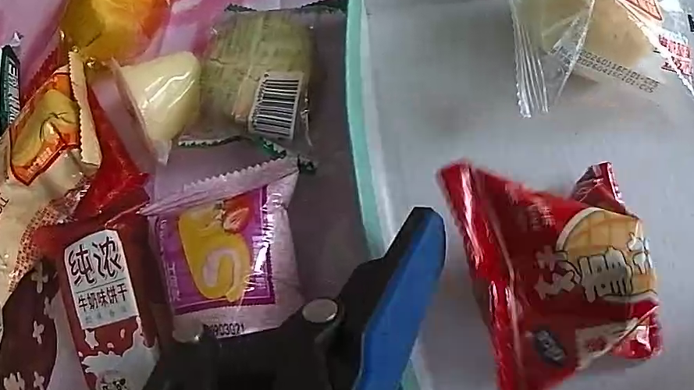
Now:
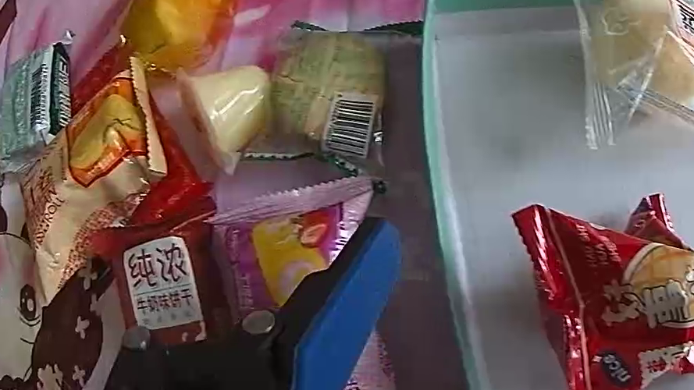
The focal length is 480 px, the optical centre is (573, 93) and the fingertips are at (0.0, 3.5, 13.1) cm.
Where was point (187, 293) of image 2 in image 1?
[122, 288]
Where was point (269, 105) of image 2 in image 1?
[199, 90]
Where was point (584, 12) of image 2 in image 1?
out of view
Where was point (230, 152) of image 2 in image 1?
[162, 140]
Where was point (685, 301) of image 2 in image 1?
[627, 273]
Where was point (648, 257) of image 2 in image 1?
[585, 222]
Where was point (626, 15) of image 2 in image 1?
out of view
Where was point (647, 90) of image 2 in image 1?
[583, 52]
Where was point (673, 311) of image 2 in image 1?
[614, 284]
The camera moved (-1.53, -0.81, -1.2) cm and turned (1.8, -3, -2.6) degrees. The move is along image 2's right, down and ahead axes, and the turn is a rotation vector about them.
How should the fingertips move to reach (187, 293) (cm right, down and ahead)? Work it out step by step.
Same point in image 1: (122, 288)
Lens distortion: too large to triangulate
Estimated depth ≈ 11.3 cm
Right of the camera ≈ -13.2 cm
Down from the camera ≈ 6.8 cm
Offset = (right, down, depth) - fingertips = (-13.2, 6.8, 11.3) - (0.0, 3.5, 13.1) = (-13.2, 3.3, -1.8) cm
Between the fingers? no
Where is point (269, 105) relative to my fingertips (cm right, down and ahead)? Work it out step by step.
Same point in image 1: (199, 90)
Lens distortion: too large to triangulate
Estimated depth ≈ 16.2 cm
Right of the camera ≈ -12.0 cm
Down from the camera ≈ 0.5 cm
Offset = (right, down, depth) - fingertips = (-12.0, 0.5, 16.2) - (0.0, 3.5, 13.1) = (-12.0, -3.0, 3.1) cm
Between the fingers? no
